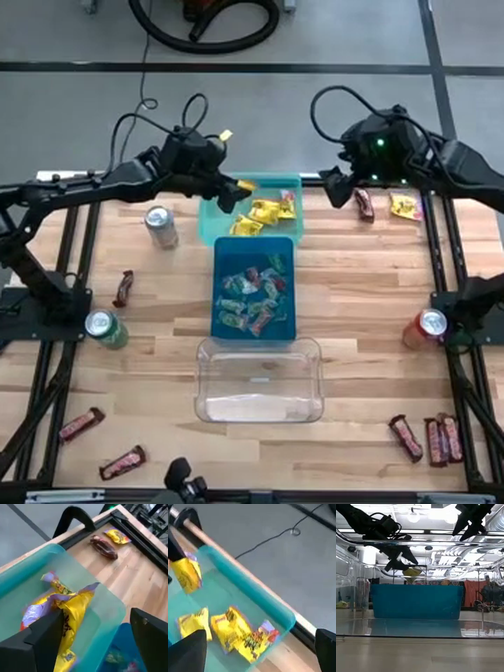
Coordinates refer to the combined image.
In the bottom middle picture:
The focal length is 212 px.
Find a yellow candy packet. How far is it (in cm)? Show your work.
Position in the image: (186, 574)
Opposite edges: (181, 558), (196, 589)
Apparent size = √((196 - 181)² + (589 - 558)²) = 34 px
True size ≈ 4.8 cm
Depth = focal length · true size / apparent size = 212 · 4.8 / 34 = 29.9 cm
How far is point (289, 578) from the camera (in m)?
1.54
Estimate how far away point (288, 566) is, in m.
1.59
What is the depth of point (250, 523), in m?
1.83
